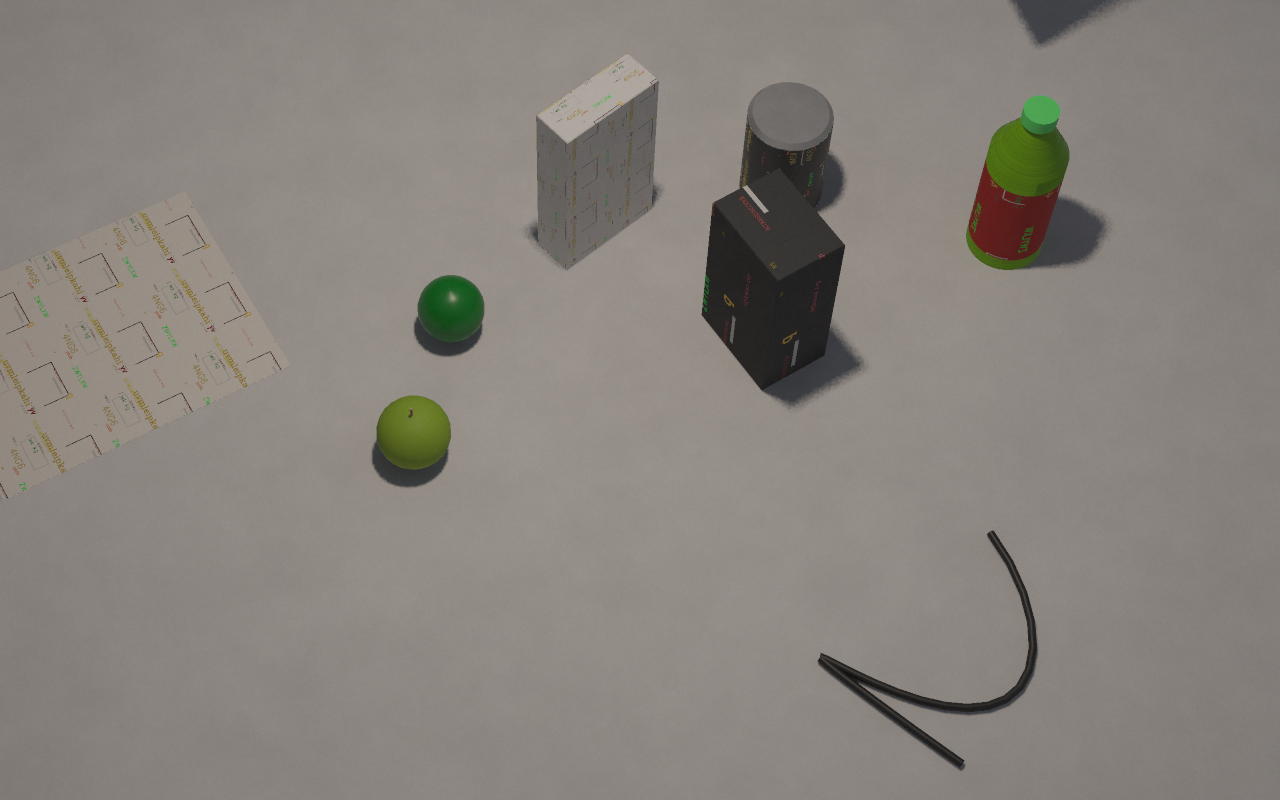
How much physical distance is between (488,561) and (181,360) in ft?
1.063

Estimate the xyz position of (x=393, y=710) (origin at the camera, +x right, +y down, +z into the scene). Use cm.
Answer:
(-19.0, 24.0, 169.9)

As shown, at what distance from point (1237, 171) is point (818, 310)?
46.0 cm

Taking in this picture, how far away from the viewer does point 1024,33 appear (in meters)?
2.071

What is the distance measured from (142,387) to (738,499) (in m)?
0.507

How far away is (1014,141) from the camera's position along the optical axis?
181.4cm

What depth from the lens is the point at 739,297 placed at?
5.911 ft

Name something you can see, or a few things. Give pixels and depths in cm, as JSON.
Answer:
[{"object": "ball", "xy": [451, 308], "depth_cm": 183.0}, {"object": "box", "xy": [596, 160], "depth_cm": 181.7}]

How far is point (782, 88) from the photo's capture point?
1.887 m

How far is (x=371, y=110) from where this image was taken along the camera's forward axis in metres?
2.001

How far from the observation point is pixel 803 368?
1.871m

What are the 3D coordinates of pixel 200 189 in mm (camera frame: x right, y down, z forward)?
(-390, -187, 1949)

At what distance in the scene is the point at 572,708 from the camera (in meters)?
1.704

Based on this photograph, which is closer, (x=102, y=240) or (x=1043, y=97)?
(x=1043, y=97)

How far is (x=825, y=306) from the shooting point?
1.803 metres

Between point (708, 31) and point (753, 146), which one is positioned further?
point (708, 31)

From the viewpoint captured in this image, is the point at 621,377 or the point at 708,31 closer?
the point at 621,377

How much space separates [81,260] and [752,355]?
0.588 metres
